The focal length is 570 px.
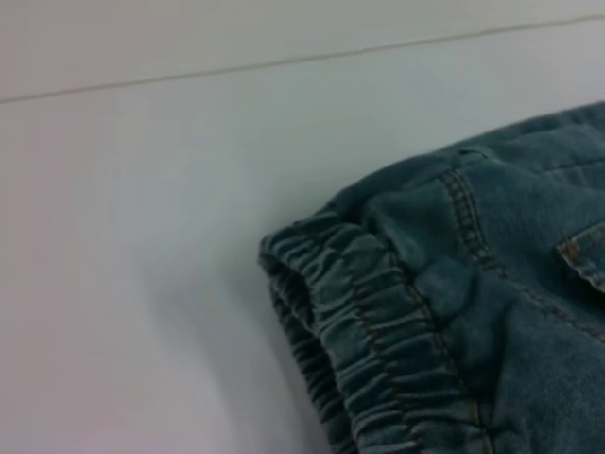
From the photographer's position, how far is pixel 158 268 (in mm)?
253

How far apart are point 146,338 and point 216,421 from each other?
4.4cm

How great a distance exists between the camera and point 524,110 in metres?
0.368

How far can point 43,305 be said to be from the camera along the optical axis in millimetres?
234

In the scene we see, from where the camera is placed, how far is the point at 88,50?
1.092ft

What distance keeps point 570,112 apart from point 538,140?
0.184 ft

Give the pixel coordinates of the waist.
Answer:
[378, 332]

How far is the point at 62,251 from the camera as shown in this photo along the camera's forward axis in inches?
9.88

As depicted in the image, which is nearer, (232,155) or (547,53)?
(232,155)

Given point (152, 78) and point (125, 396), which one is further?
point (152, 78)

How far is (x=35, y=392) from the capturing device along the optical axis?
0.213 meters

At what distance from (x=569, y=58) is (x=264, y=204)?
0.272 meters

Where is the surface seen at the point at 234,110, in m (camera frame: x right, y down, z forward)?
(-0.034, -0.067, 0.323)

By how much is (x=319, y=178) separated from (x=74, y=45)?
0.535ft

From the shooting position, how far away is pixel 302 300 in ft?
0.777

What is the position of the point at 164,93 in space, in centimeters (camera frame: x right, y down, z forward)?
(-7.3, -7.6, 32.2)

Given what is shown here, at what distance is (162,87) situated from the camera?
0.324 meters
